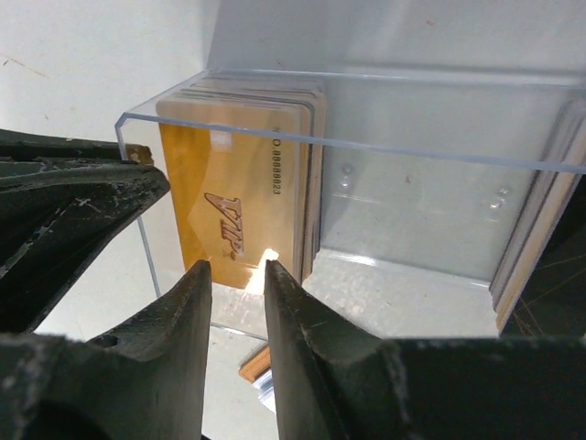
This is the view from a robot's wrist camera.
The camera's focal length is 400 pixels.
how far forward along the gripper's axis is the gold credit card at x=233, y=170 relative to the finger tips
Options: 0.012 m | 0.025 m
0.025 m
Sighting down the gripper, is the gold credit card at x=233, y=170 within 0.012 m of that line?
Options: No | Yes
No
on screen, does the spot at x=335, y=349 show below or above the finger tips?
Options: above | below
below
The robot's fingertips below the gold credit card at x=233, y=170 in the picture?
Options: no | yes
yes
